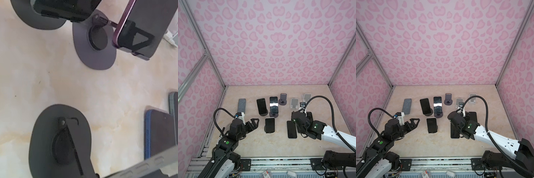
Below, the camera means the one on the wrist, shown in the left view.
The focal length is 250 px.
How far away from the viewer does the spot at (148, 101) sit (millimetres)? 405 millimetres
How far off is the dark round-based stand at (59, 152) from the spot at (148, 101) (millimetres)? 188 millimetres
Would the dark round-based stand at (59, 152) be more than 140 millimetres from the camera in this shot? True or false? true
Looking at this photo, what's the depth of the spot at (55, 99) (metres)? 0.281 metres
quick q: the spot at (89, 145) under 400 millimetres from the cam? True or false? true
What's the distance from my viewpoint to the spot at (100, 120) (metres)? 0.326 metres
